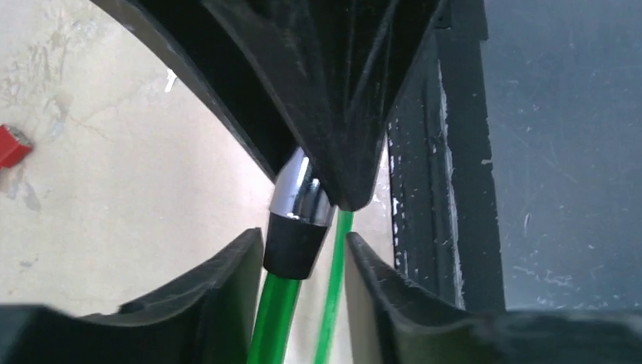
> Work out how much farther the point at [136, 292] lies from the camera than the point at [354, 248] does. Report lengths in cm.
23.0 cm
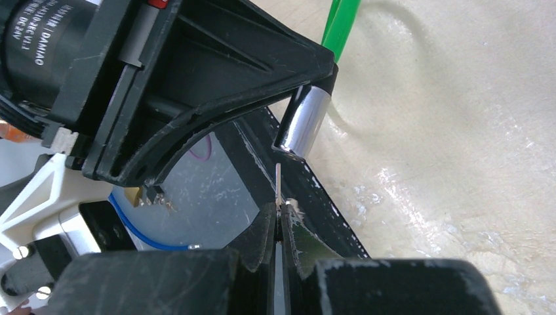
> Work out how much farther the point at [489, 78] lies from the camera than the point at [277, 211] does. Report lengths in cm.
15.1 cm
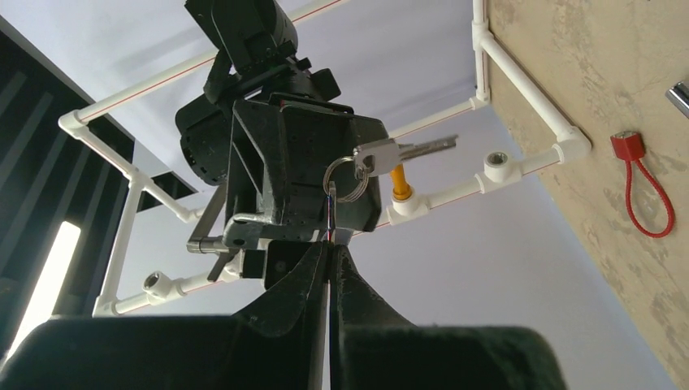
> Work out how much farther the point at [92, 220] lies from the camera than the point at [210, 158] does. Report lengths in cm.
195.9 cm
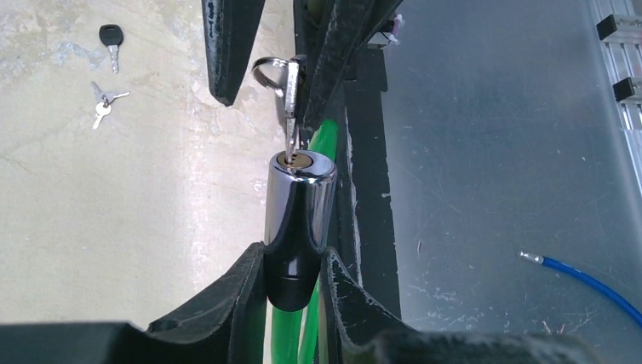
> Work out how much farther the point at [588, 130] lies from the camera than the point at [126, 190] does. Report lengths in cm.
15.4 cm
